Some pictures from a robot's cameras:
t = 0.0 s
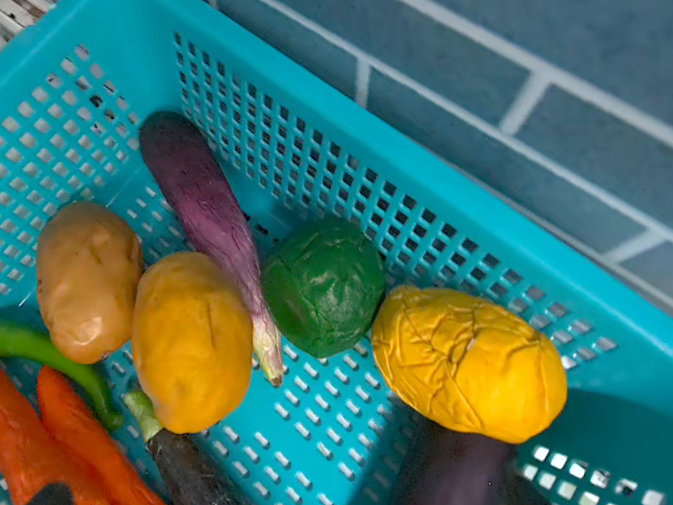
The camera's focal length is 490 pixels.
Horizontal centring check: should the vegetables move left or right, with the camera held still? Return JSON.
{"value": "right"}
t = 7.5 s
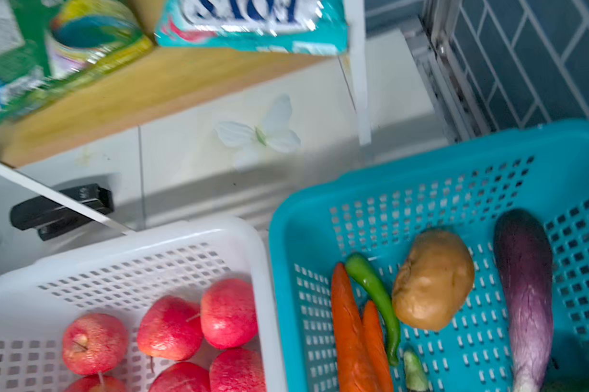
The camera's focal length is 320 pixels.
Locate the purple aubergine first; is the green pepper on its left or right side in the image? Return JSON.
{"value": "left"}
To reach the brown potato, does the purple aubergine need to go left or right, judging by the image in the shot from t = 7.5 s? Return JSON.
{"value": "left"}
